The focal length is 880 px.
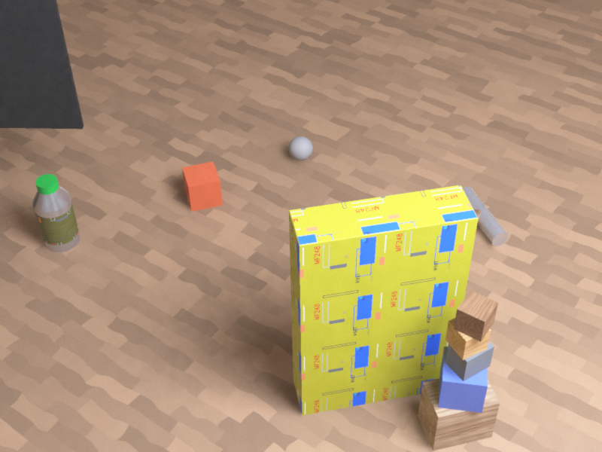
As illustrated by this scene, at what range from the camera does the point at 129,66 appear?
1.67 metres

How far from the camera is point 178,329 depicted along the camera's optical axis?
3.918ft

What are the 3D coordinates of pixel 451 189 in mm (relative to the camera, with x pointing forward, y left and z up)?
(952, -162, 39)

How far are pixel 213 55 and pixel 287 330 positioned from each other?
0.70m

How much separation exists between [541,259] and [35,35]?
0.77 meters

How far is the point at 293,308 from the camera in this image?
3.346 ft

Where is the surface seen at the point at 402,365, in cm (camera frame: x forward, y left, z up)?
(106.4, -12.3, -16.8)

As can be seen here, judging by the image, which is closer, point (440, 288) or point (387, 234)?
point (387, 234)

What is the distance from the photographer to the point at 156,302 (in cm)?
123.1

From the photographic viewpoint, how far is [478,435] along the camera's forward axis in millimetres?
1054

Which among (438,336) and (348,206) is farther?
(438,336)

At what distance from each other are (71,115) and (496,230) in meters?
0.64

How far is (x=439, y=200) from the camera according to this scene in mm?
938

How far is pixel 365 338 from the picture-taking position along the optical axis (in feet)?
3.33

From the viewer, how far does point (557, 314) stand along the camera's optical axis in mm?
1207

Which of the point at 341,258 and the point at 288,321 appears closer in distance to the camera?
the point at 341,258

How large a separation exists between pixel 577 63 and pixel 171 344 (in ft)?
3.16
